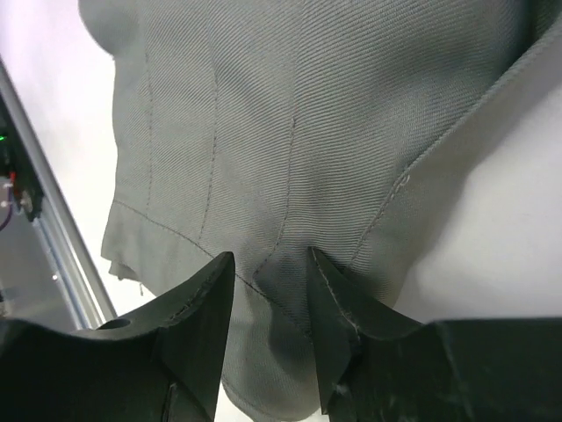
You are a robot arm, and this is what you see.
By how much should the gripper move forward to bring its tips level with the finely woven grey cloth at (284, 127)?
~1.5 cm
